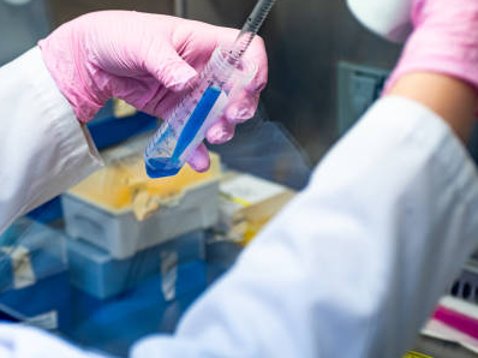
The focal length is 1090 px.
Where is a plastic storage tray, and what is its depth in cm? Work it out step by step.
Location: (135, 230)
Edge pixels: (66, 231), (216, 210)
Size in the image = √((216 - 66)² + (231 - 210)²) = 151 px
Real size ≈ 11.1 cm
Depth = focal length × real size / size in the image = 1090 × 11.1 / 151 = 80.1 cm
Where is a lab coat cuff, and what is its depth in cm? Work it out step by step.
Location: (63, 129)
Edge pixels: (34, 47), (77, 182)
Size in the image = √((77 - 34)² + (182 - 47)²) = 142 px
Real size ≈ 10.8 cm
Depth = focal length × real size / size in the image = 1090 × 10.8 / 142 = 82.9 cm
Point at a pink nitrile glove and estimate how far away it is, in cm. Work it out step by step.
Location: (144, 66)
Edge pixels: (39, 45), (260, 90)
Size in the image = √((260 - 39)² + (90 - 45)²) = 226 px
Real size ≈ 17.2 cm
Depth = focal length × real size / size in the image = 1090 × 17.2 / 226 = 83.0 cm
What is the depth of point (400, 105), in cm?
61.2
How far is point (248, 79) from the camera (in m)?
0.770
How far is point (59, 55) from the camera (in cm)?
85.3
